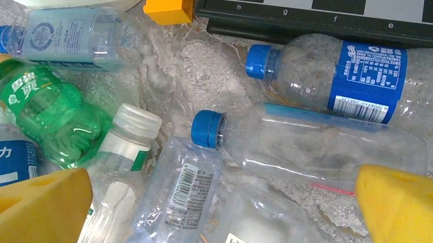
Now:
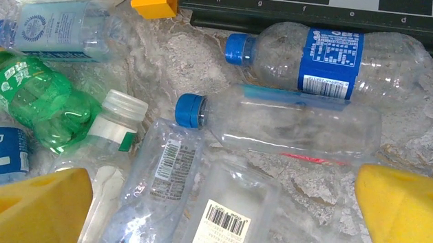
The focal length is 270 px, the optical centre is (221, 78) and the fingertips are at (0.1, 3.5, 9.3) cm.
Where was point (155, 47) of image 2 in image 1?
[169, 56]
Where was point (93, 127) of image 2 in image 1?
[104, 144]
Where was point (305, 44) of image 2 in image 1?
[338, 62]
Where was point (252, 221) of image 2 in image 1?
out of view
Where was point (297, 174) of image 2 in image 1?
[324, 200]
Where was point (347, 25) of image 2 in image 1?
[386, 38]
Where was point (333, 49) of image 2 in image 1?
[371, 68]
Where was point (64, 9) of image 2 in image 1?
[73, 16]
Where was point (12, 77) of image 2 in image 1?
[19, 89]
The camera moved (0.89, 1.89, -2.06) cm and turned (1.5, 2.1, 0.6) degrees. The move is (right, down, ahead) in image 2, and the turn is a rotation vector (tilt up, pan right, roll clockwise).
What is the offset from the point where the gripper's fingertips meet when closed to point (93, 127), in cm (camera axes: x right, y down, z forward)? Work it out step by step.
Match in image 1: (104, 144)
Lens distortion: small
With the camera's turn undone = (104, 144) rotated by (-1.5, -2.1, -0.6) degrees = (92, 154)
Shift in y = 154 - 127 = 27 px
Pixels from centre = 154 - 78 = 76 px
Depth = (focal length * move down - pixels from centre * move ahead) / shift = (270 * 1.89 - 76 * (-2.06)) / 27 = (510.3 - (-156.56)) / 27 = 666.86 / 27 = 24.7 cm
Right of the camera = (x - centre x) * depth / focal length = (93 - 221) * 24.7 / 270 = -11.7 cm
Down from the camera = (y - centre y) * depth / focal length = (127 - 78) * 24.7 / 270 = 4.5 cm
From the fingertips = (right, down, depth) - fingertips = (-11.7, 4.5, 24.7) - (0.1, 3.5, 9.3) = (-11.8, 1.0, 15.4) cm
Between the fingers? no
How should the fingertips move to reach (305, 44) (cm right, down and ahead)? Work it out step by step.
Match in image 1: (338, 62)
Lens distortion: small
With the camera's turn undone = (338, 62) rotated by (-1.5, -2.1, -0.6) degrees = (326, 68)
Shift in y = 68 - 44 = 24 px
Pixels from centre = 68 - 78 = -10 px
Depth = (focal length * move down - pixels from centre * move ahead) / shift = (270 * 1.89 - (-10) * (-2.06)) / 24 = (510.3 - 20.6) / 24 = 489.7 / 24 = 20.4 cm
Right of the camera = (x - centre x) * depth / focal length = (305 - 221) * 20.4 / 270 = 6.3 cm
Down from the camera = (y - centre y) * depth / focal length = (44 - 78) * 20.4 / 270 = -2.6 cm
From the fingertips = (right, down, depth) - fingertips = (6.3, -2.6, 20.4) - (0.1, 3.5, 9.3) = (6.2, -6.1, 11.1) cm
Between the fingers? no
